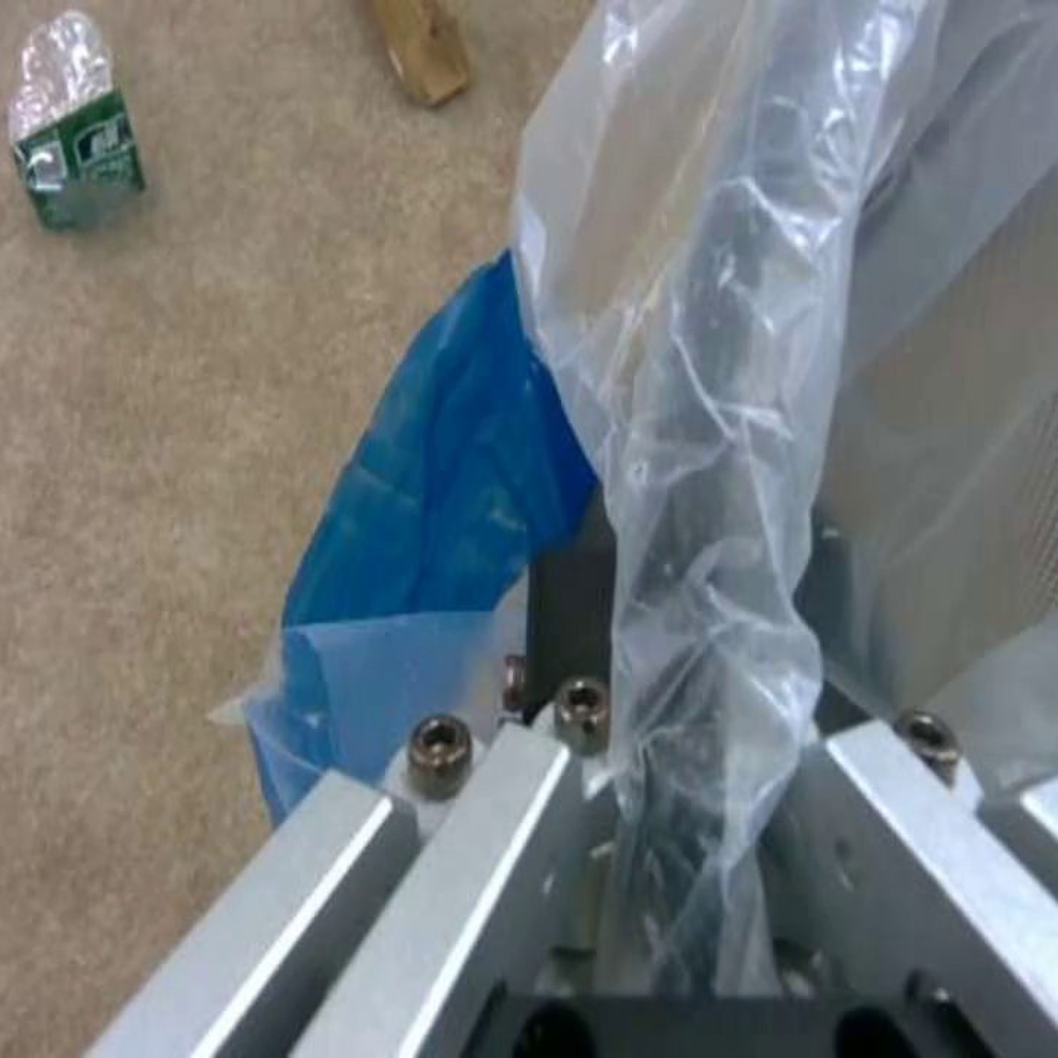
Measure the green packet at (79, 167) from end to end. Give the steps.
True size ≈ 7.9 cm
Opposite edges: (29, 193), (134, 141)
Apparent size = √((134 − 29)² + (193 − 141)²) = 117 px
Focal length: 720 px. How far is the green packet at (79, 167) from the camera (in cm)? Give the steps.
Distance = focal length × true size / apparent size = 720 × 7.9 / 117 = 48.6 cm
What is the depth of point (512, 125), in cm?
60.9
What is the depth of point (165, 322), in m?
0.514
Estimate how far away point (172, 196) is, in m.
0.551
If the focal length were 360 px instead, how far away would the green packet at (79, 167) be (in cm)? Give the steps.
Distance = focal length × true size / apparent size = 360 × 7.9 / 117 = 24.3 cm
